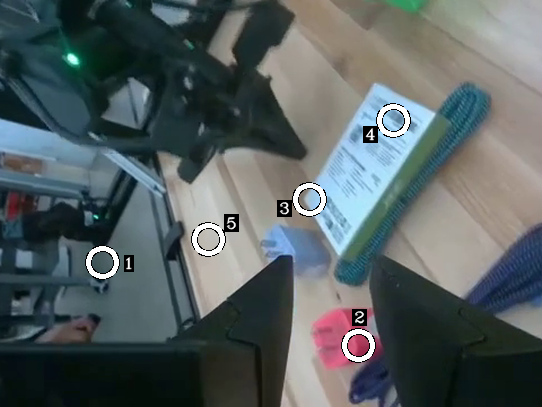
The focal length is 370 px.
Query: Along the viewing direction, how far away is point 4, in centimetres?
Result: 25.2
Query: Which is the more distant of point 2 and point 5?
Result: point 5
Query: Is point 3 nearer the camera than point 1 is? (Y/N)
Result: Y.
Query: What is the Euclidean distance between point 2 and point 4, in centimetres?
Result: 15.5
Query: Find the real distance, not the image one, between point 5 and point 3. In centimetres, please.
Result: 20.3
